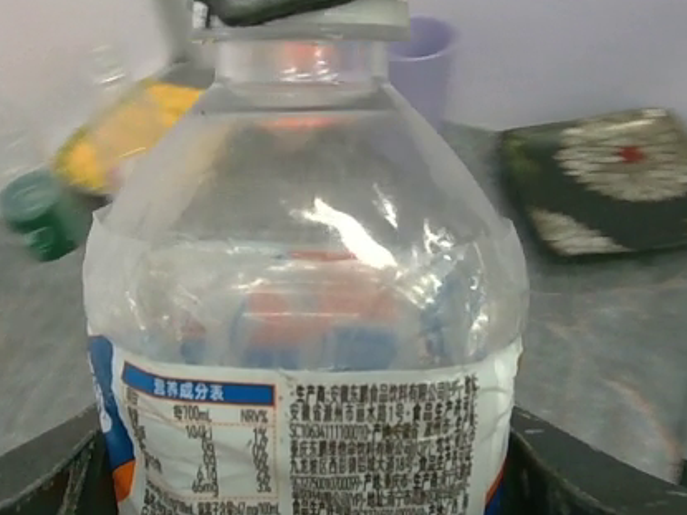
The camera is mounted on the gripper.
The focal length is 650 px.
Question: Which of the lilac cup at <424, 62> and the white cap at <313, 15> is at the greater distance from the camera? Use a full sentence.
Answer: Of the lilac cup at <424, 62> and the white cap at <313, 15>, the one sitting further away is the lilac cup.

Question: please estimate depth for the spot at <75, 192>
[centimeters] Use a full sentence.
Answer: From the viewpoint of this photo, the spot at <75, 192> is 72.6 centimeters away.

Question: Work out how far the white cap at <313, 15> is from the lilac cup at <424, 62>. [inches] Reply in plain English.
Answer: Straight-line distance, the white cap at <313, 15> to the lilac cup at <424, 62>: 22.2 inches.

